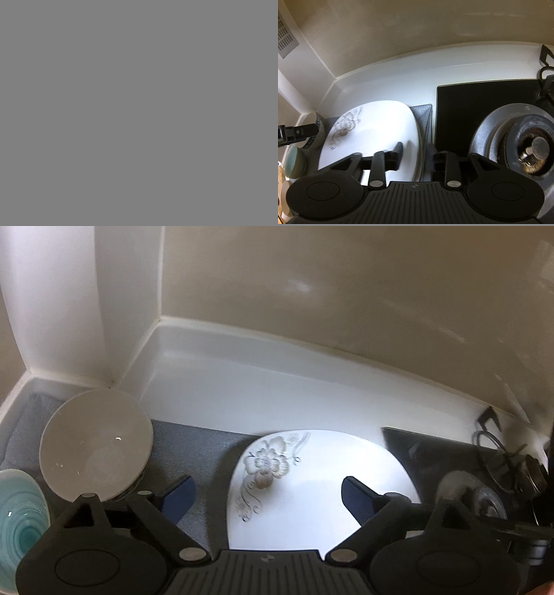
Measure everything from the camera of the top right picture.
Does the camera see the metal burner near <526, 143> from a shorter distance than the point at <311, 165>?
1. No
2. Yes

2

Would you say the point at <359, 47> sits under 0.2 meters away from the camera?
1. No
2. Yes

1

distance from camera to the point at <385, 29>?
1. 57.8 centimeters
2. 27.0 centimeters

2

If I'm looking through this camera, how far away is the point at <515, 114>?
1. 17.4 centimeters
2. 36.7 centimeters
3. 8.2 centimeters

1

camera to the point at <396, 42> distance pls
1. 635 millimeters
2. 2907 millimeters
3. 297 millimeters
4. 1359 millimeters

3

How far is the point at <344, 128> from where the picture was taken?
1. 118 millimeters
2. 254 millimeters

2

